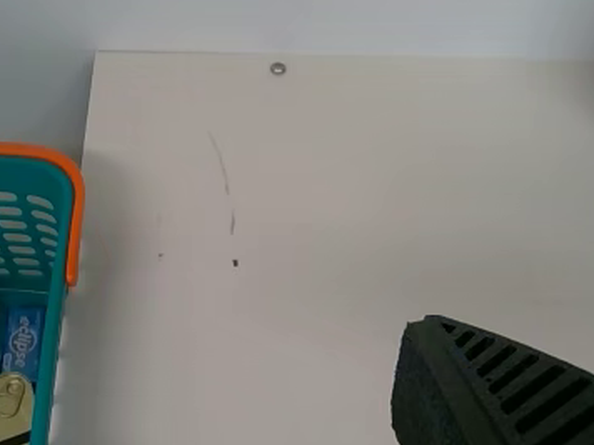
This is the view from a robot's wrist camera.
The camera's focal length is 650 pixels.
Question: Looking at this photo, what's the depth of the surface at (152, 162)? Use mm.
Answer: 543mm

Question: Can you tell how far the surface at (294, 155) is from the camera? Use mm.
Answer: 564mm

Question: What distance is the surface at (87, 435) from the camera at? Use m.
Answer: 0.42m

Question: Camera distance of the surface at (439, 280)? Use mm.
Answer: 516mm

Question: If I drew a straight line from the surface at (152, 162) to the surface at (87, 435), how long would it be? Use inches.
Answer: 9in

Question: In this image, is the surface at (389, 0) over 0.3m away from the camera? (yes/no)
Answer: yes

